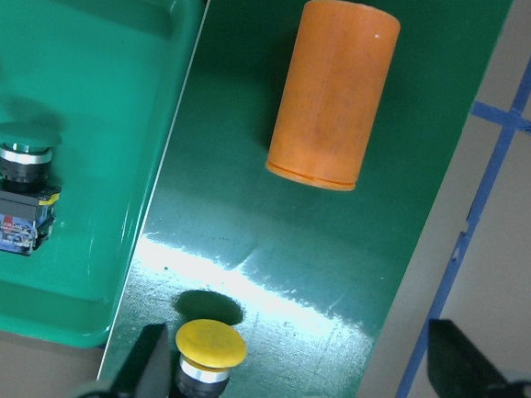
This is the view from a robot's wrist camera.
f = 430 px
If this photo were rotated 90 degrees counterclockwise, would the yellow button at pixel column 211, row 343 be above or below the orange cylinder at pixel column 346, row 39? below
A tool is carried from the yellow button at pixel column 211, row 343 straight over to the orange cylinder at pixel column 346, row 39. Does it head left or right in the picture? right
